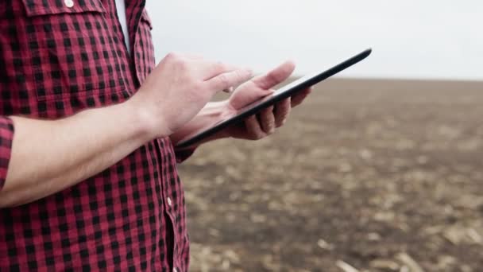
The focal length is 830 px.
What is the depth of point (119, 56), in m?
0.876
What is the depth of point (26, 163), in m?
0.754
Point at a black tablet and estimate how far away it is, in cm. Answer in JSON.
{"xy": [270, 99], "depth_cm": 92.1}
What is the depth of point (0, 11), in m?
0.817
